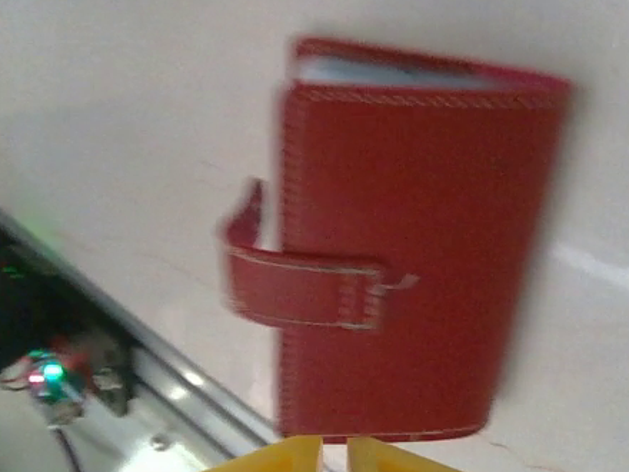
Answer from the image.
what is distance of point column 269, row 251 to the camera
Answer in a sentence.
The camera sees point column 269, row 251 at a depth of 0.139 m.

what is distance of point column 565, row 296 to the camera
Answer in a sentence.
The camera sees point column 565, row 296 at a depth of 0.155 m.

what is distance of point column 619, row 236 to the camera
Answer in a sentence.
The camera sees point column 619, row 236 at a depth of 0.140 m.

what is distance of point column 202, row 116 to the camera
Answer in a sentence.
The camera sees point column 202, row 116 at a depth of 0.225 m.

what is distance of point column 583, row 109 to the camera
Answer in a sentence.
The camera sees point column 583, row 109 at a depth of 0.136 m.

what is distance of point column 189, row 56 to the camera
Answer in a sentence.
The camera sees point column 189, row 56 at a depth of 0.218 m.

